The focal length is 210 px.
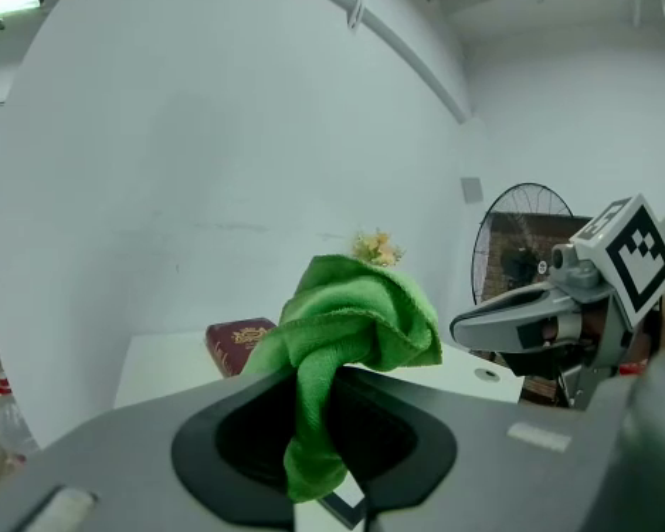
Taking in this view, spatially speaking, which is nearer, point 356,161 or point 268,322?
point 268,322

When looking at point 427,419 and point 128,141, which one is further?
point 128,141

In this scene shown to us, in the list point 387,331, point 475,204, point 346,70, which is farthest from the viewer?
point 475,204

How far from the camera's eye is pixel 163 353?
13.49 inches

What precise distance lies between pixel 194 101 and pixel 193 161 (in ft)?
0.524

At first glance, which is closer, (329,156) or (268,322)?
(268,322)

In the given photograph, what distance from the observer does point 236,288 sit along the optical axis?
20.93 inches

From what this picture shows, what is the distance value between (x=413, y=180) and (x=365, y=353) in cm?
110.2

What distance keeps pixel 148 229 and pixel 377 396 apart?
21.16 inches

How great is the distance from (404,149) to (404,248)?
1.575 feet

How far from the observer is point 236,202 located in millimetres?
500

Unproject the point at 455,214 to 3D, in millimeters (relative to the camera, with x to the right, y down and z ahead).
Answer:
(903, -369, 1458)

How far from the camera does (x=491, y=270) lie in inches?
63.99

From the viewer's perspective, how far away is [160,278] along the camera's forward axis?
404 millimetres

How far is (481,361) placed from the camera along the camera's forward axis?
0.510 metres

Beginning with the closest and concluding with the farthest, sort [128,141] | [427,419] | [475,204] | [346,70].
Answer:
[427,419], [128,141], [346,70], [475,204]

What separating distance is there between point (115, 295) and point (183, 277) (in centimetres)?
16.9

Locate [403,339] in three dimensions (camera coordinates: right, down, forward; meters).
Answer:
(0.036, 0.036, 0.102)

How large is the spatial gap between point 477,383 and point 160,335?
74.6 centimetres

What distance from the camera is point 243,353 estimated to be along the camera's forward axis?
0.351 m

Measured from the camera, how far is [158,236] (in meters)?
0.389

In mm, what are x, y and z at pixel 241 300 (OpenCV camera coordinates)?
(-247, 94, 547)

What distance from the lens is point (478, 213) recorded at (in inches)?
60.18
